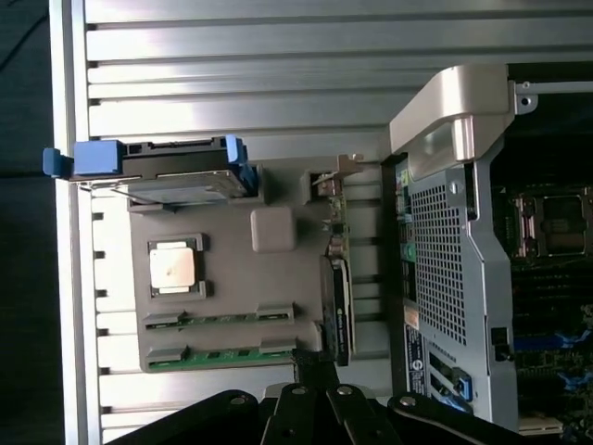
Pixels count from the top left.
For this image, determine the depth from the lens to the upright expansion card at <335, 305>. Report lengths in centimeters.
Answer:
Depth: 30 cm.
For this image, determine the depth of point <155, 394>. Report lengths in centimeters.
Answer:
Depth: 37 cm.
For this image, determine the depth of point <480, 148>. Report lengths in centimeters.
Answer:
Depth: 22 cm.
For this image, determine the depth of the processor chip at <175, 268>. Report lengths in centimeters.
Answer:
Depth: 35 cm.
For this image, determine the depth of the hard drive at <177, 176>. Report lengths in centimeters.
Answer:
Depth: 23 cm.
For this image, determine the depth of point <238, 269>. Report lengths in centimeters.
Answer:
Depth: 37 cm.
